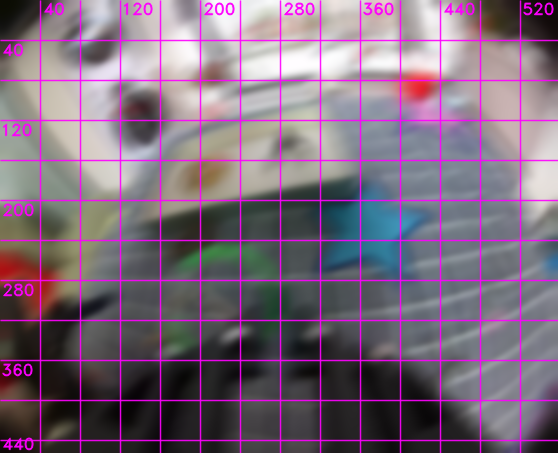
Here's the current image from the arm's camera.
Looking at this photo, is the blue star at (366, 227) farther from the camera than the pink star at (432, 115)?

no

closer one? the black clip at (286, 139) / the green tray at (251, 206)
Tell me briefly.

The green tray is in front.

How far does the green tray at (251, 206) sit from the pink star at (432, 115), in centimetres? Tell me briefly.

Roughly 40.4 cm.

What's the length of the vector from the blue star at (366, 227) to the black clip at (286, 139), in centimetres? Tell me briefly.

Best guess: 17.1 cm.

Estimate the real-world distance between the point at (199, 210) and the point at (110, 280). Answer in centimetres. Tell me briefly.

It's about 20.2 cm.

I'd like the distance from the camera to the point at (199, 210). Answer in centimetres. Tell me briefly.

Maybe 23.6 cm.

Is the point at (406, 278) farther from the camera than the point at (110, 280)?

no

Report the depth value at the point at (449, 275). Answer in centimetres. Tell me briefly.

15.2 cm, roughly.

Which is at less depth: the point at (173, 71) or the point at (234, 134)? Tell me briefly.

The closer one is the point at (234, 134).

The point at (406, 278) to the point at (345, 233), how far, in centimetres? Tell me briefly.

I'd say 7.6 cm.

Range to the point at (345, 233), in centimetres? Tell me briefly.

It's roughly 20.9 cm from the lens.

